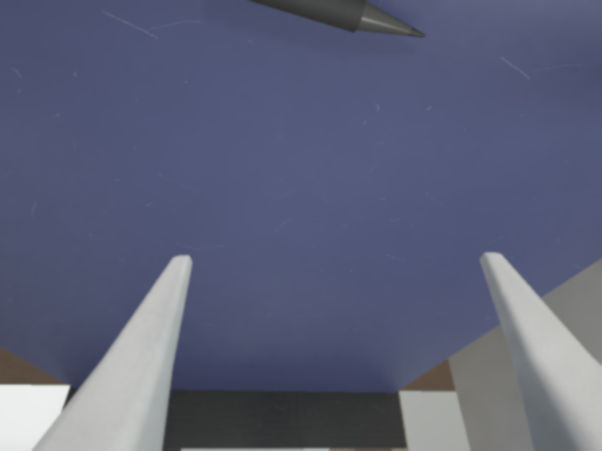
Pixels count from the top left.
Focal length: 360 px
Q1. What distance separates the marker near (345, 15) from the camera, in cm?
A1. The depth is 20.0 cm.

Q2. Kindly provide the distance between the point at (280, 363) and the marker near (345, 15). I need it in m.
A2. roughly 0.772 m

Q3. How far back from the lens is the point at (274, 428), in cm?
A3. 101.1 cm from the camera.

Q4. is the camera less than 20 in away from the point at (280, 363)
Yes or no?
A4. No

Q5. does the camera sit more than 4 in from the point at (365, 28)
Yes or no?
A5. Yes

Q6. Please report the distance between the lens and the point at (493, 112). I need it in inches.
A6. 10.9 in.

